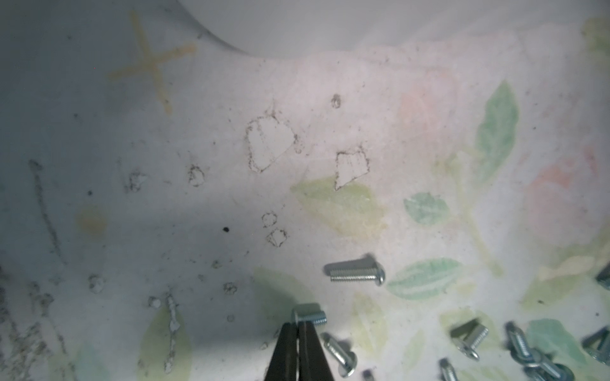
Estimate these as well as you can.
depth reading for the point at (263,70): 0.080 metres
range the point at (514,19) to the point at (410,123): 0.050 metres
the point at (456,162) observed depth: 0.092 metres
